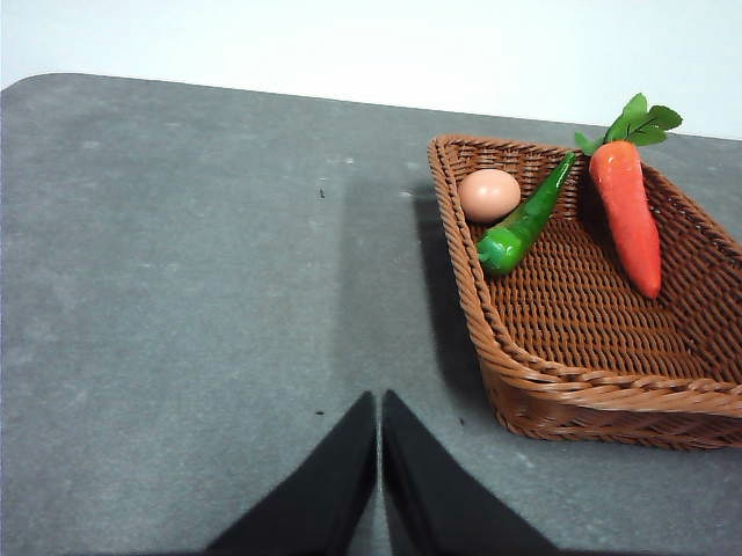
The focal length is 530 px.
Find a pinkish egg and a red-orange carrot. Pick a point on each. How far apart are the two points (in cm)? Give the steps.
Pinkish egg: at (489, 195), depth ≈ 42.1 cm
Red-orange carrot: at (626, 214), depth ≈ 40.3 cm
Gap in the image plane ≈ 10.2 cm
Depth gap = 42.1 − 40.3 = 1.8 cm
Distance = √(gap in the image plane² + depth gap²) = √(10.2² + 1.8²) = 10.4 cm
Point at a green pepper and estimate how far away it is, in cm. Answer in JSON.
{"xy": [524, 220], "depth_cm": 39.2}
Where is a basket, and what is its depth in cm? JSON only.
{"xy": [580, 382], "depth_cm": 21.6}
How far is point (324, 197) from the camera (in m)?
0.473
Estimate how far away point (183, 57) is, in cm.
67.2
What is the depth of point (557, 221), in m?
0.466
